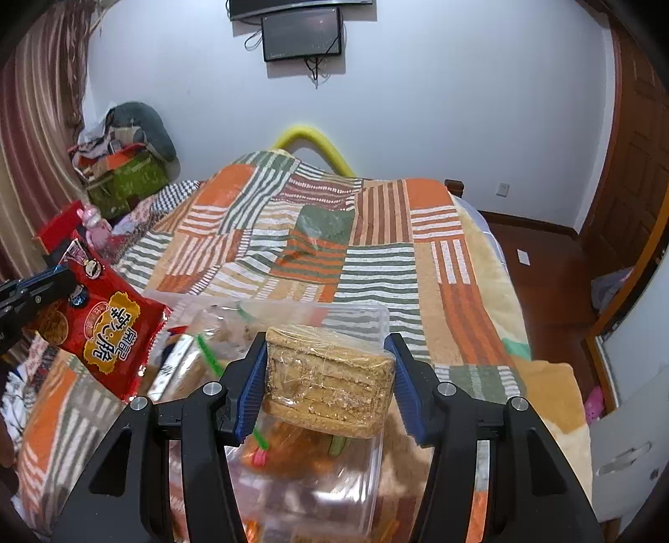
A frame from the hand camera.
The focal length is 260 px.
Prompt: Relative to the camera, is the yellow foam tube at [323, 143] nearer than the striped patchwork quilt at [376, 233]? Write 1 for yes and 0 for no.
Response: 0

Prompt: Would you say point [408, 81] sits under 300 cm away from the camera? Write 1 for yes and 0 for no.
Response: 1

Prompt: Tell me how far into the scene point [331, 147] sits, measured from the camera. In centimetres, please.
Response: 132.3 cm from the camera.

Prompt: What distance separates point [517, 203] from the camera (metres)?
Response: Roughly 1.361 m.

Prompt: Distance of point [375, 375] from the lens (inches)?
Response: Close to 3.8 in.

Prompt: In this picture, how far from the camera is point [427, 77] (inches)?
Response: Roughly 38.0 in.

